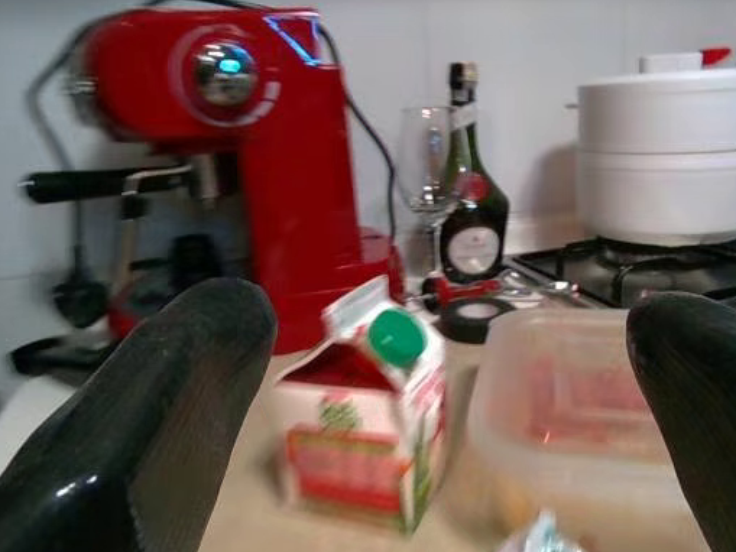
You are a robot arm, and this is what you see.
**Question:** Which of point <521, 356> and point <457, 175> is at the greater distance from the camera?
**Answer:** point <457, 175>

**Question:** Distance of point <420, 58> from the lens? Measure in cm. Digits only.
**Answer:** 68.7

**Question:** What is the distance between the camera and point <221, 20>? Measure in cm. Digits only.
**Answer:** 43.9

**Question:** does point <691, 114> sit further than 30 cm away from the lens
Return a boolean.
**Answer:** true

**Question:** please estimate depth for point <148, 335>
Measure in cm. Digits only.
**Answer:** 7.3

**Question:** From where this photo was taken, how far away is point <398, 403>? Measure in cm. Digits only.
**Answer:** 26.9

